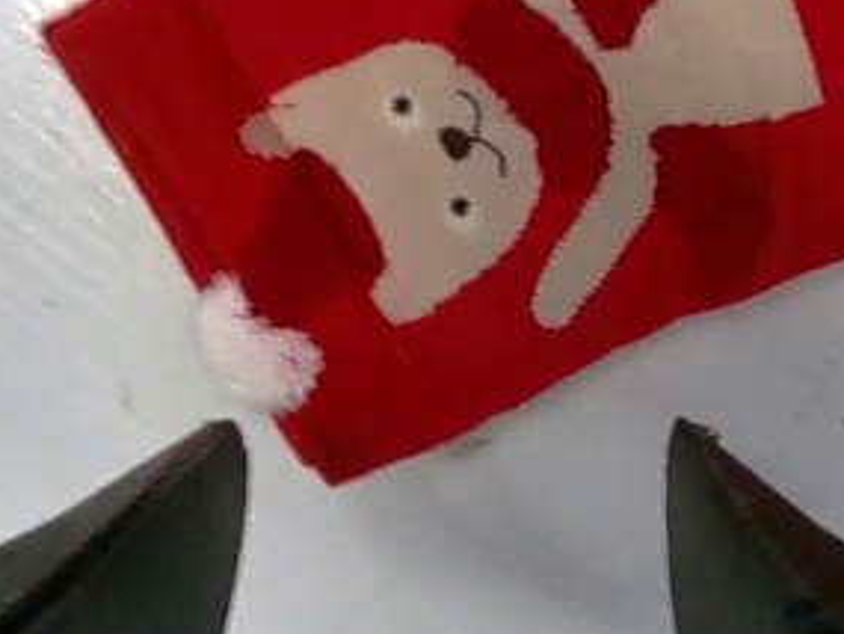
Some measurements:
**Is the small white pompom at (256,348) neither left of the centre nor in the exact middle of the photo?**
No.

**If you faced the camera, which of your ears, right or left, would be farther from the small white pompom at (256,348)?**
Left.

